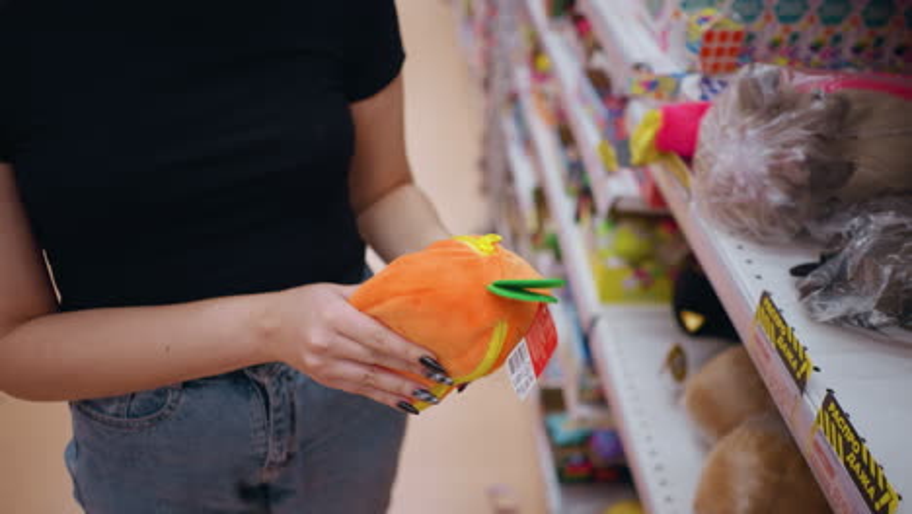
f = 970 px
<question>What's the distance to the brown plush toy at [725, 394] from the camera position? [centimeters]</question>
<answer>It's about 113.1 cm away.</answer>
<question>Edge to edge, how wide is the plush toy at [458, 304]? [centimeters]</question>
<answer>Something like 17.1 cm.</answer>
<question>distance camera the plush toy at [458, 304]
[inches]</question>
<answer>That's 32.3 in.</answer>
